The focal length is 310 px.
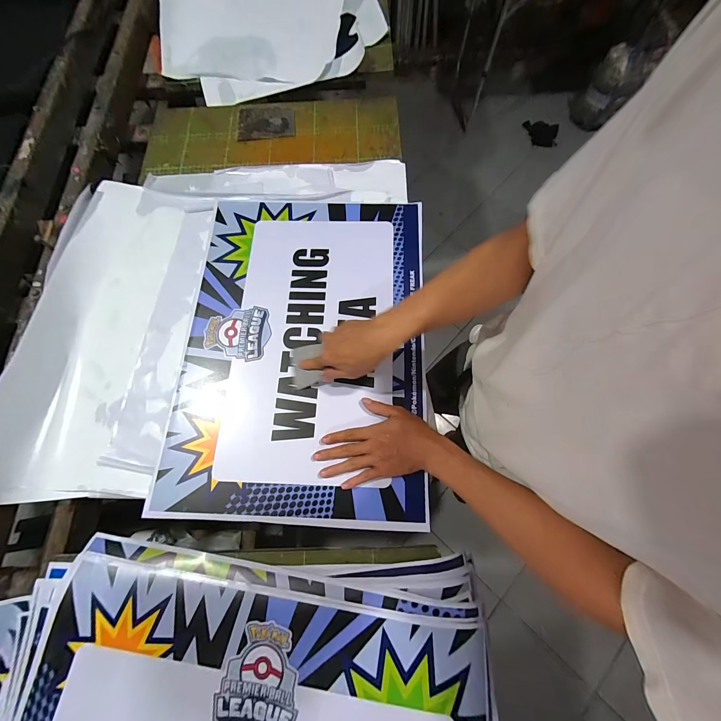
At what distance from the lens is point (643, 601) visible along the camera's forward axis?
0.859 feet

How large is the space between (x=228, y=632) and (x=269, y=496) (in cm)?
17.2

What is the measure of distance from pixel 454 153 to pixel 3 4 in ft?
5.924

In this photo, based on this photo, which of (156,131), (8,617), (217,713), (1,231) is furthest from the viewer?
(156,131)

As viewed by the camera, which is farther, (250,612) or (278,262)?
(278,262)

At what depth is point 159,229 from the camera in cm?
65.1

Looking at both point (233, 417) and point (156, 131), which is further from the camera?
point (156, 131)

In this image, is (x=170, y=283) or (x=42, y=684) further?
(x=170, y=283)

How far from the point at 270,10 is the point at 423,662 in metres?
1.556

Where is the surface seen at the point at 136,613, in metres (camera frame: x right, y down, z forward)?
(-0.309, 0.349, 0.425)

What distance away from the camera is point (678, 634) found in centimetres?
23.4

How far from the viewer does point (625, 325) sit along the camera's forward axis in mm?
203

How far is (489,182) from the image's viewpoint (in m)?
1.795

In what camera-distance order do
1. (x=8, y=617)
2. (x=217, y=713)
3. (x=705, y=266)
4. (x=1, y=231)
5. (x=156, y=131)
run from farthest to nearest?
(x=156, y=131) > (x=1, y=231) > (x=8, y=617) > (x=217, y=713) > (x=705, y=266)

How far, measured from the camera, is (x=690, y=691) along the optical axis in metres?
0.225

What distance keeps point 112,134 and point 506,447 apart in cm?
102.3

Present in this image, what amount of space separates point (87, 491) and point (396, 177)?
81.1 cm

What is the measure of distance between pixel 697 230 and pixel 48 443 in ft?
2.582

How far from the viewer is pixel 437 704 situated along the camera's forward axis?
1.261 ft

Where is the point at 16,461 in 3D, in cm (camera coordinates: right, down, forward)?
(-52.4, 15.4, 46.9)

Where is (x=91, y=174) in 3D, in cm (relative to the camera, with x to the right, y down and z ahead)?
(-58.3, -40.3, 66.9)

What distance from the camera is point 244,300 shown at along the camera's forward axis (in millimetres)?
590

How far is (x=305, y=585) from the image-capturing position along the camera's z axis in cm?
43.9
